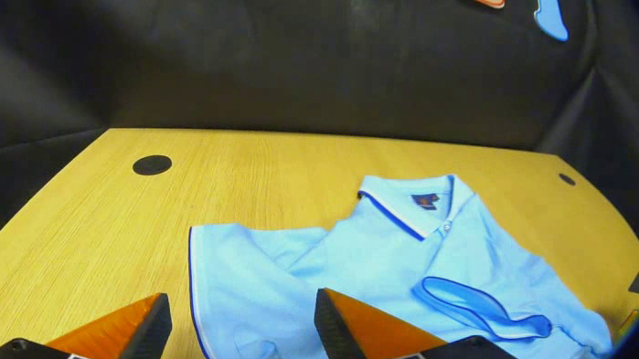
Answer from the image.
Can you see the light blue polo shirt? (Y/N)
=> Y
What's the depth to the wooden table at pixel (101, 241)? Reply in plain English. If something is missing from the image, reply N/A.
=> In camera coordinates, the wooden table at pixel (101, 241) has a depth of 19.4 cm.
